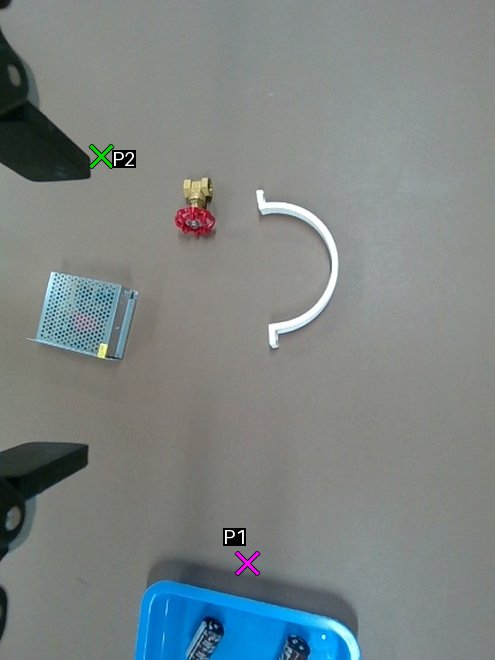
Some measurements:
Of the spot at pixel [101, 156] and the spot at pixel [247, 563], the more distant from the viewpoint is the spot at pixel [101, 156].
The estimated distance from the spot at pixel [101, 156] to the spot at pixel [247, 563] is 23.3 inches.
